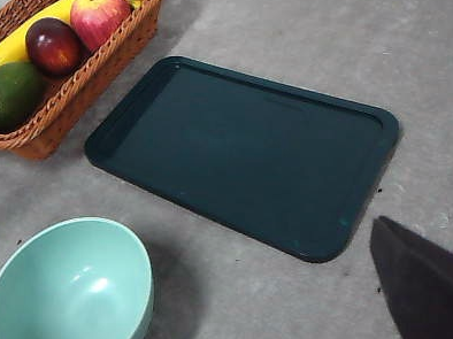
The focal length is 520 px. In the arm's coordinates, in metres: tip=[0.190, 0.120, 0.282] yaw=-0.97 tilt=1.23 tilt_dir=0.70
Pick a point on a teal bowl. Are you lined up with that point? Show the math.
Teal bowl: pixel (70, 301)
Spot straight below the gripper: below the picture
Error right in the picture ≈ -0.151 m
Error up in the picture ≈ 0.128 m
Picture right, in the arm's axes = (cos(yaw), sin(yaw)) = (cos(-0.97), sin(-0.97)) = (0.565, -0.825)
Picture up, in the arm's axes = (-sin(yaw), cos(yaw)) = (0.825, 0.565)
Move = error right × picture right + error up × picture up = -0.151 × (0.565, -0.825) + 0.128 × (0.825, 0.565) = (0.020, 0.197) m
Goal = tip + move = (0.190, 0.120) + (0.020, 0.197) = (0.210, 0.317) m
Length of the move = √(0.020² + 0.197²) = 0.198 m
Lined up (within 0.02 m)? 0.198 ≥ 0.02, so no
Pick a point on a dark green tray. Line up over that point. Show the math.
Dark green tray: pixel (247, 151)
Spot straight below the gripper: below the picture
Error right in the picture ≈ -0.001 m
Error up in the picture ≈ 0.258 m
Picture right, in the arm's axes = (cos(yaw), sin(yaw)) = (cos(-0.97), sin(-0.97)) = (0.565, -0.825)
Picture up, in the arm's axes = (-sin(yaw), cos(yaw)) = (0.825, 0.565)
Move = error right × picture right + error up × picture up = -0.001 × (0.565, -0.825) + 0.258 × (0.825, 0.565) = (0.212, 0.147) m
Goal = tip + move = (0.190, 0.120) + (0.212, 0.147) = (0.402, 0.267) m
Length of the move = √(0.212² + 0.147²) = 0.258 m
Lined up before the move (within 0.02 m)? 0.258 ≥ 0.02, so no
